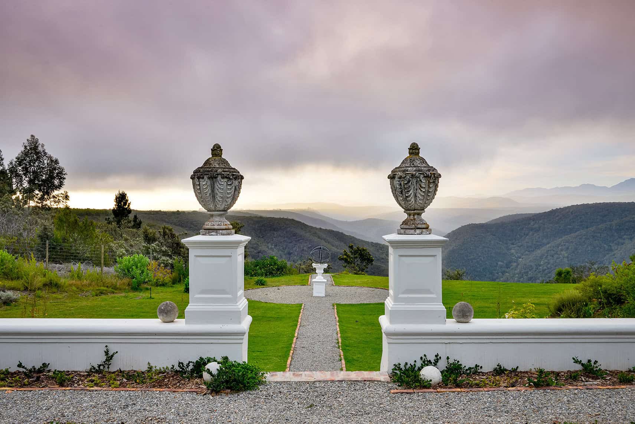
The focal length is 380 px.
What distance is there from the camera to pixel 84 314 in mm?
8102

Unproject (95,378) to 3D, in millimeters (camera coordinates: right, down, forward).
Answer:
(-2257, 1697, 3852)

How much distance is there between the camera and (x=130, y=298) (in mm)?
10578

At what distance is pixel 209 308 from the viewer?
4023 millimetres

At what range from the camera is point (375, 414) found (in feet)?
10.6

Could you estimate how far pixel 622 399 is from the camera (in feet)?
11.2

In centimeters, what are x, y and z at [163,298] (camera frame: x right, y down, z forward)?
(-428, 241, 1053)

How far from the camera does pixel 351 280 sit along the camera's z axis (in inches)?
611

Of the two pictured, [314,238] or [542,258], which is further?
[314,238]

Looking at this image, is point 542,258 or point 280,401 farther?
point 542,258

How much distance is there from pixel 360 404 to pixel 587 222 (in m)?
27.0

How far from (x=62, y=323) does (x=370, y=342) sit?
15.1 feet

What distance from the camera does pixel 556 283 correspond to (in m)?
14.6

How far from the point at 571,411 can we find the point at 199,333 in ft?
11.5

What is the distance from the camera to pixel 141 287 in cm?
1264

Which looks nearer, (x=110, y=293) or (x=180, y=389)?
(x=180, y=389)

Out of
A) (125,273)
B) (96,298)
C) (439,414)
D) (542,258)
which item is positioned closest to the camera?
(439,414)

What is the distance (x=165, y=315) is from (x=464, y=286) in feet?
35.6

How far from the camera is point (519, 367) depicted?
159 inches

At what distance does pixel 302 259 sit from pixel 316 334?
2282 centimetres

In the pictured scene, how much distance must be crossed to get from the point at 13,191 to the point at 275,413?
29.7m

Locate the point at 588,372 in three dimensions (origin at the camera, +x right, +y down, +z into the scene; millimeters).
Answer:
(2849, 1688, 3982)

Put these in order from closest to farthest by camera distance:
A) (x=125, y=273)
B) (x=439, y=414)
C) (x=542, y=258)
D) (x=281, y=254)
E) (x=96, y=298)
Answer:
(x=439, y=414) → (x=96, y=298) → (x=125, y=273) → (x=542, y=258) → (x=281, y=254)
